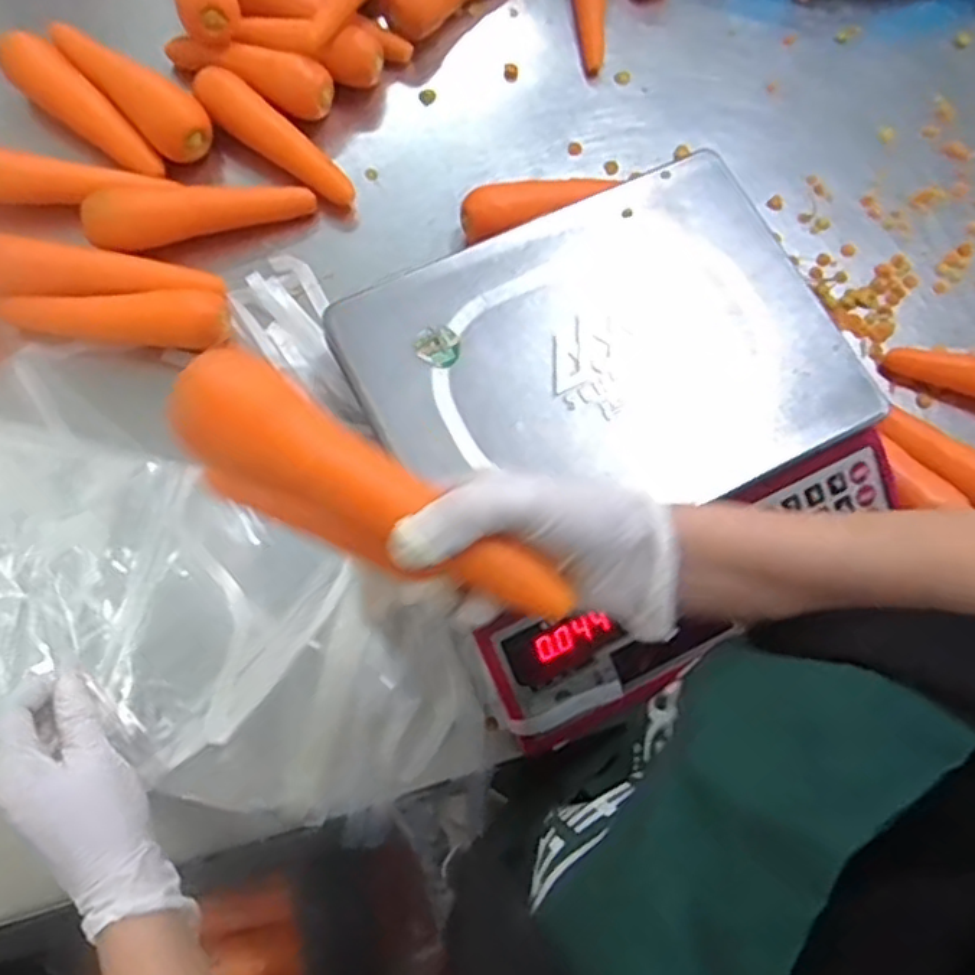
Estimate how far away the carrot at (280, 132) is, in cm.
65.1
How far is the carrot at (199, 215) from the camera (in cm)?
62.2
